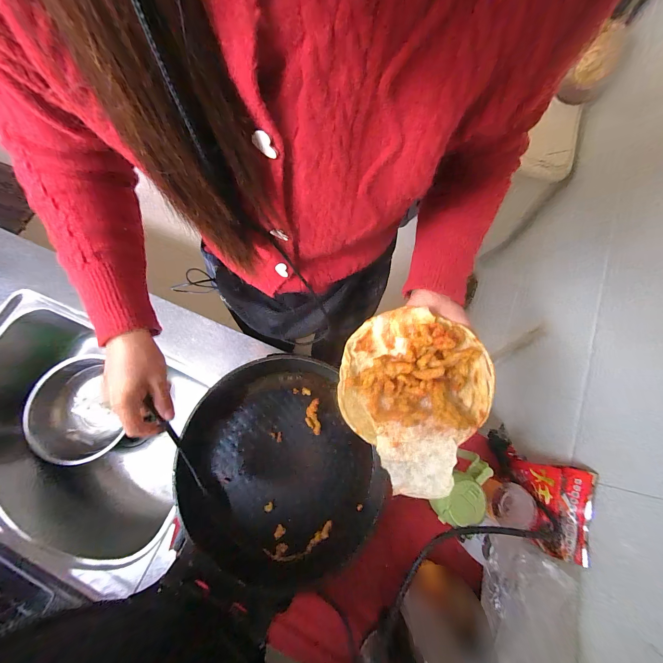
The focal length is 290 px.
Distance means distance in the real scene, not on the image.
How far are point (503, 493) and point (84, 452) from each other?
2.860 feet

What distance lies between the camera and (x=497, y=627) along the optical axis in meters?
0.293

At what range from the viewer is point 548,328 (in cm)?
62.6

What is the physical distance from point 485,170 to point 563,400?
0.404m

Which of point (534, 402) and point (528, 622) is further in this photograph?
point (534, 402)

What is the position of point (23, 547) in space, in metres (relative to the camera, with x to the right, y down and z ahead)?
(-0.520, 0.365, 0.489)

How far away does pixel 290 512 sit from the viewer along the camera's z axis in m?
0.453

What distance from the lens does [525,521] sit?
0.394 m

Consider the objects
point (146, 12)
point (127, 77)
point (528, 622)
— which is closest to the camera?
point (146, 12)

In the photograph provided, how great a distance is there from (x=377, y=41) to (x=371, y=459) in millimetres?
484

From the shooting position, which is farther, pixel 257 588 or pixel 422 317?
pixel 257 588

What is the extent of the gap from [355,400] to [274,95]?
0.281 metres

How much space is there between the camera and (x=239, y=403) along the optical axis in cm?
49.8

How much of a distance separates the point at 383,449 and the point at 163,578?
328 mm

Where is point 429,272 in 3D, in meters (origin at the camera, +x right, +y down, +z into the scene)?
(0.131, -0.079, 0.388)

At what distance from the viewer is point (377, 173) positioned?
0.764ft

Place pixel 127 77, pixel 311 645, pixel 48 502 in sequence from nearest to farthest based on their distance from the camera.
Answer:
pixel 127 77 < pixel 311 645 < pixel 48 502

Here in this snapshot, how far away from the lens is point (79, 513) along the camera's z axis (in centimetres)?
59.2

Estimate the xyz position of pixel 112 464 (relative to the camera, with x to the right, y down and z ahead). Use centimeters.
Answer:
(-53.9, 32.8, 71.5)

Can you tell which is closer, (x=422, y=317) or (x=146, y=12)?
(x=146, y=12)

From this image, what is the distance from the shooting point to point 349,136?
0.202m

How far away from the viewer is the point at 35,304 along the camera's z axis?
0.622 m

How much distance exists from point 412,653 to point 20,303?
35.85 inches
